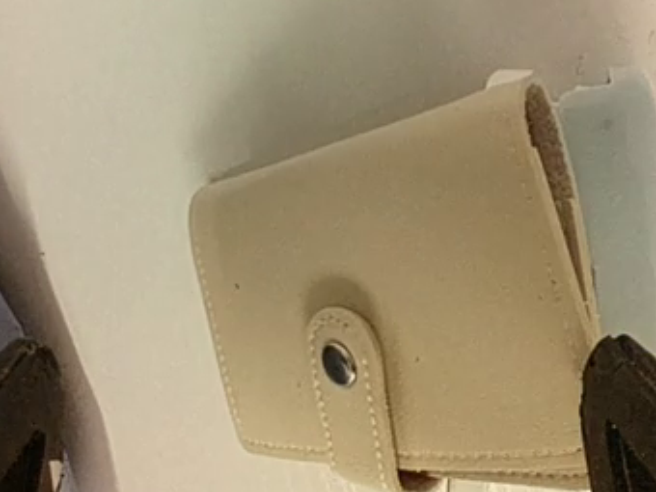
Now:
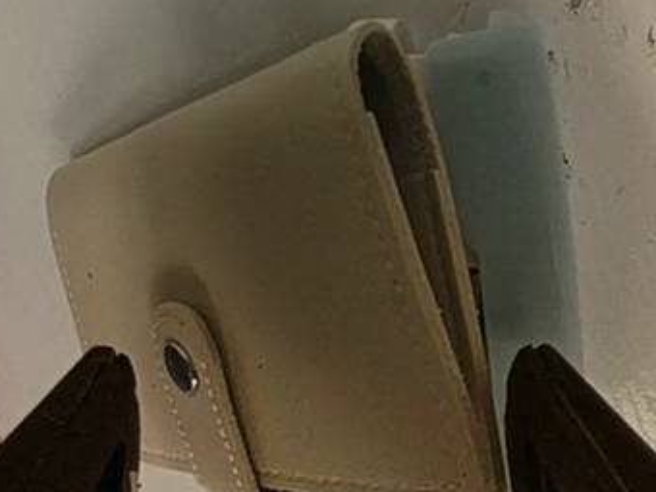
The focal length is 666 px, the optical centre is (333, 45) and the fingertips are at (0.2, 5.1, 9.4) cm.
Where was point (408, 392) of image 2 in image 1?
[554, 377]
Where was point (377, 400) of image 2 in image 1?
[526, 385]
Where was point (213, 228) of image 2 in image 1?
[383, 245]
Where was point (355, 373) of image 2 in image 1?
[509, 363]
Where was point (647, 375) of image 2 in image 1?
out of view
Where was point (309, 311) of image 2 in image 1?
[472, 313]
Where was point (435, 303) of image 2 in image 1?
[581, 303]
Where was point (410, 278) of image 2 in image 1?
[565, 279]
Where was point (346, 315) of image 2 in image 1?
[505, 315]
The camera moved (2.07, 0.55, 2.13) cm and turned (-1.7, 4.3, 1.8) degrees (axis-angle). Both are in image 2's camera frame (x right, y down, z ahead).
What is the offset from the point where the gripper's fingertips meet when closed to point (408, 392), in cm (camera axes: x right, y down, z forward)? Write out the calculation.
Match in image 1: (554, 377)
Lens distortion: too large to triangulate
Estimated depth ≈ 8.4 cm
Right of the camera ≈ 1.0 cm
Down from the camera ≈ 4.9 cm
From the fingertips = (right, down, depth) - fingertips = (1.0, 4.9, 8.4) - (0.2, 5.1, 9.4) = (0.8, -0.2, -1.0) cm
Between the fingers? yes
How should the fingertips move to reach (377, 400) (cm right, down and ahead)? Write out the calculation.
Match in image 1: (526, 385)
Lens distortion: too large to triangulate
Estimated depth ≈ 8.7 cm
Right of the camera ≈ 0.6 cm
Down from the camera ≈ 5.1 cm
From the fingertips = (right, down, depth) - fingertips = (0.6, 5.1, 8.7) - (0.2, 5.1, 9.4) = (0.4, 0.0, -0.7) cm
Between the fingers? yes
